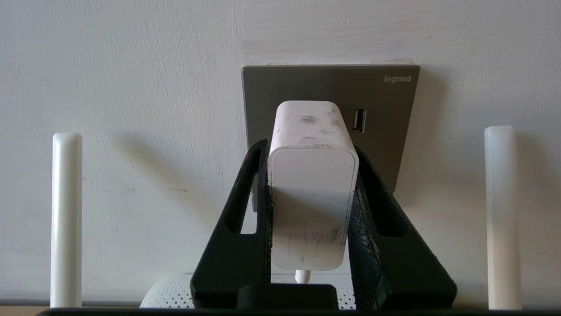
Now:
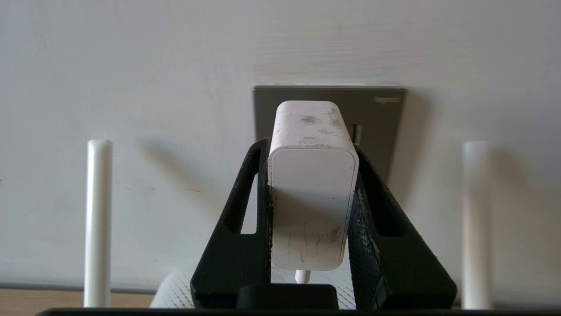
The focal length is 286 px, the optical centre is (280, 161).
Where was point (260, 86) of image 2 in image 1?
[250, 66]
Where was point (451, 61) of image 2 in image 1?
[469, 32]
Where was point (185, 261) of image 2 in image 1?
[172, 269]
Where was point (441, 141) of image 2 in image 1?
[456, 126]
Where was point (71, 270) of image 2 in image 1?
[43, 282]
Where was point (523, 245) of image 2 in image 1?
[545, 242]
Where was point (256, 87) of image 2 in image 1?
[245, 68]
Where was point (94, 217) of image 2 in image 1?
[61, 223]
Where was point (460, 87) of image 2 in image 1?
[479, 63]
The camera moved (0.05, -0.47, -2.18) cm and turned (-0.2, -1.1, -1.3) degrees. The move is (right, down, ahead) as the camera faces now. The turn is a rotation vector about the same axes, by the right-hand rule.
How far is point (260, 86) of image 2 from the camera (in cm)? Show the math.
In image 1: (250, 66)
Lens distortion: small
With the camera's turn undone = (250, 66) rotated by (0.2, 1.1, 1.3) degrees = (258, 64)
Parallax in y = 64 - 86 = -22 px
Pixels from centre = 64 - 161 = -97 px
Depth = (focal length * move down - pixels from centre * move ahead) / parallax = (286 * (-0.47) - (-97) * (-2.18)) / (-22) = (-134.42 - 211.46) / (-22) = -345.88 / (-22) = 15.7 cm
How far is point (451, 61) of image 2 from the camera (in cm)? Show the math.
In image 1: (469, 32)
Lens distortion: small
With the camera's turn undone = (469, 32) rotated by (0.2, 1.1, 1.3) degrees = (480, 34)
Parallax in x = 480 - 451 = 29 px
Pixels from centre = 480 - 280 = 200 px
Depth = (focal length * move right - pixels from centre * move ahead) / parallax = (286 * 0.05 - 200 * (-2.18)) / 29 = (14.3 - (-436)) / 29 = 450.3 / 29 = 15.5 cm
